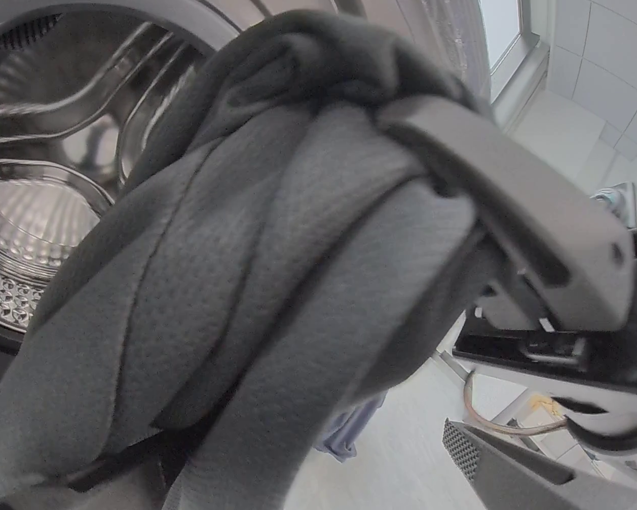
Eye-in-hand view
<question>Tell me the distance from the viewpoint to the spot at <335, 504>. Measure in centimeters.</question>
<answer>49.1 centimetres.</answer>
<question>I'd like the distance from the camera to the spot at <526, 335>. Measure in centimeters.</question>
<answer>6.8 centimetres.</answer>
<question>Can you tell how far the spot at <381, 447> is from the camera? Measure in centimeters.</question>
<answer>79.6 centimetres.</answer>
<question>Is the spot at <390, 431> at less than 190 centimetres from the camera?</question>
<answer>Yes.</answer>
